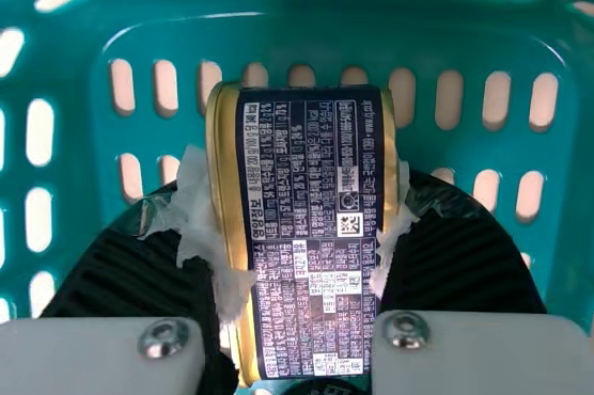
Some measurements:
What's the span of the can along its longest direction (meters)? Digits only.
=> 0.082
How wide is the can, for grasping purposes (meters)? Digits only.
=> 0.044
